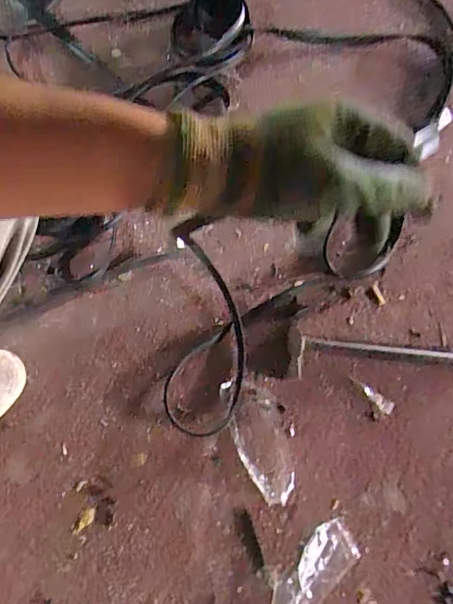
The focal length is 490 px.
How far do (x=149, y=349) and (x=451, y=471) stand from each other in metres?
0.482

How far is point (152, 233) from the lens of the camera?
795 mm

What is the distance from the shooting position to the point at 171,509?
678 millimetres

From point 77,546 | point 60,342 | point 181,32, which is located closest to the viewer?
point 77,546

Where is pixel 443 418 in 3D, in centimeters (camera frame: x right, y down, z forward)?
(32.0, 17.6, 79.9)

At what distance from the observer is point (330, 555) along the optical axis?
2.277 feet

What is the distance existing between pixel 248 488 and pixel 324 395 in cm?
18.1

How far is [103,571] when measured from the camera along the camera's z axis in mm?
636

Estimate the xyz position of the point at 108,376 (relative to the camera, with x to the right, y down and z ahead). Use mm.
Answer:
(-182, 111, 717)

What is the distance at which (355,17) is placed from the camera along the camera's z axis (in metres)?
1.047

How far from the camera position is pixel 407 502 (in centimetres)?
75.2

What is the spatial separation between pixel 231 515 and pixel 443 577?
0.990 feet

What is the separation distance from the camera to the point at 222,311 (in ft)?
2.545

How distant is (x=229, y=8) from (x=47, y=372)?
746mm

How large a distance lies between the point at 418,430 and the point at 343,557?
21.9 cm

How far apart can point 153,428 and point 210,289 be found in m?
0.232

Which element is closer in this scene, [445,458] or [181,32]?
[445,458]

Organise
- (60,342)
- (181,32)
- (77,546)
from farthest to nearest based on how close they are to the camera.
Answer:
(181,32) > (60,342) > (77,546)

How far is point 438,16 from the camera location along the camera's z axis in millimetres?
1020

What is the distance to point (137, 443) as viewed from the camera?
0.692 m

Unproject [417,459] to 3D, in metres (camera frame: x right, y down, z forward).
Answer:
(0.273, 0.233, 0.773)

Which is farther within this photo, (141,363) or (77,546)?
(141,363)

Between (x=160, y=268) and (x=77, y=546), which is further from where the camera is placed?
(x=160, y=268)
